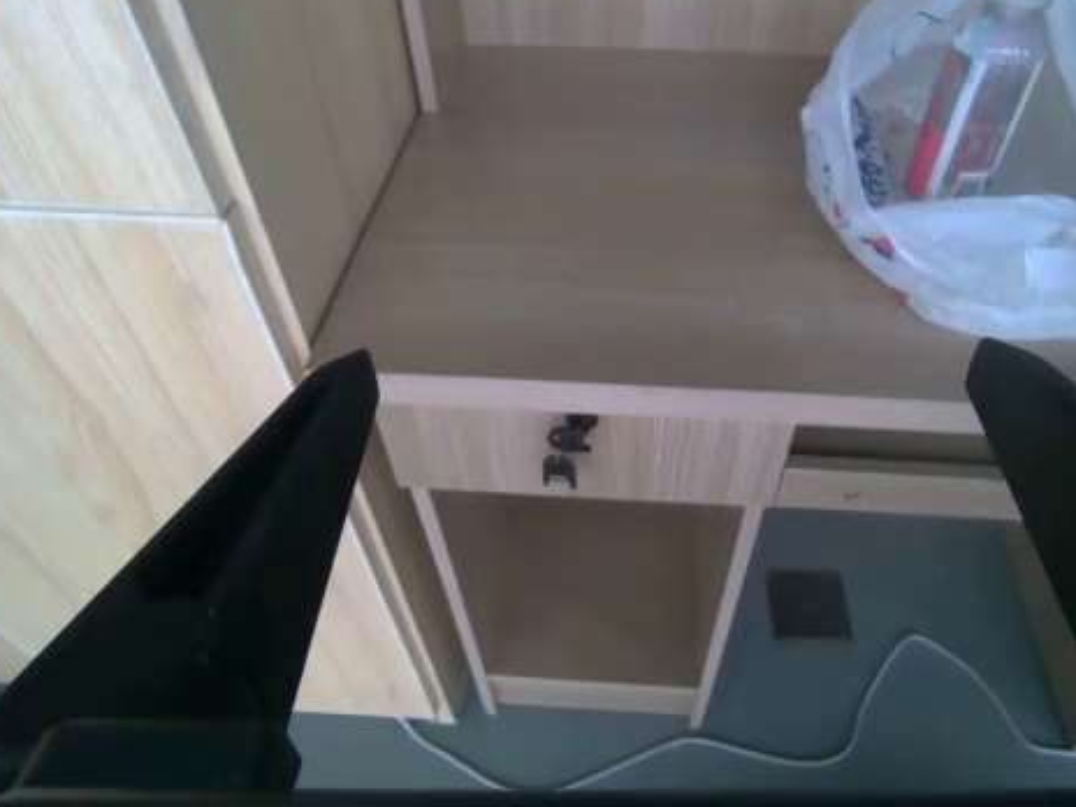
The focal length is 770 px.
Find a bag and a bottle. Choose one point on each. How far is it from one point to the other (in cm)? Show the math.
Bag: pixel (1012, 265), depth ≈ 45.1 cm
Bottle: pixel (1002, 42), depth ≈ 45.1 cm
Difference across the image ≈ 13.3 cm
Depth difference = 45.1 - 45.1 = 0.0 cm
Straight-line distance = sqrt(difference across the image^2 + depth difference^2) = sqrt(13.3^2 + 0.0^2) = 13.3 cm
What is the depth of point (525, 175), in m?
0.636
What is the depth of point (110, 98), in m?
0.342
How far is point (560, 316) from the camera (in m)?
0.525
